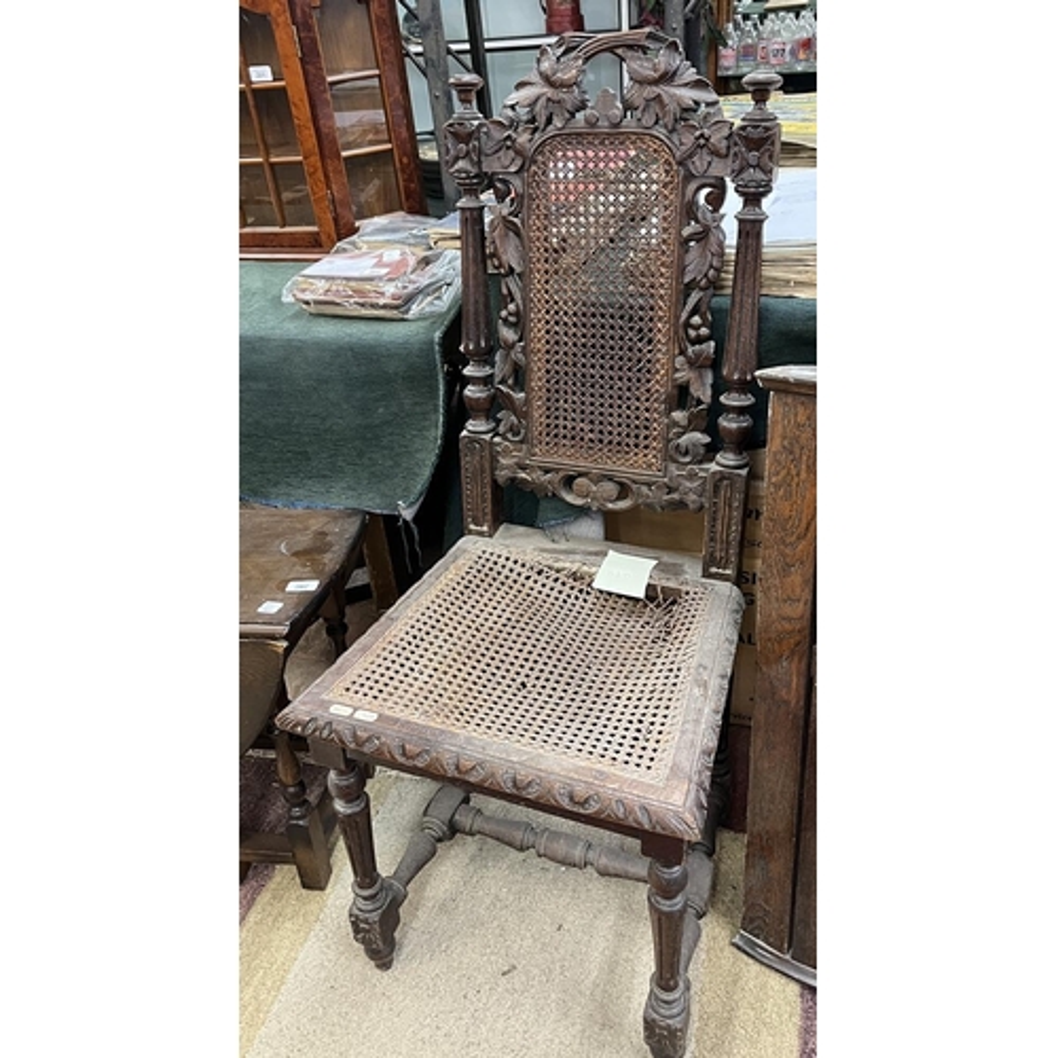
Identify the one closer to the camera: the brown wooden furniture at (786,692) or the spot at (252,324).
brown wooden furniture at (786,692)

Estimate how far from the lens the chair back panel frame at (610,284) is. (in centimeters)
169

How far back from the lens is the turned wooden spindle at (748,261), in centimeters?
160

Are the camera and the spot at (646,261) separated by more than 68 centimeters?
yes

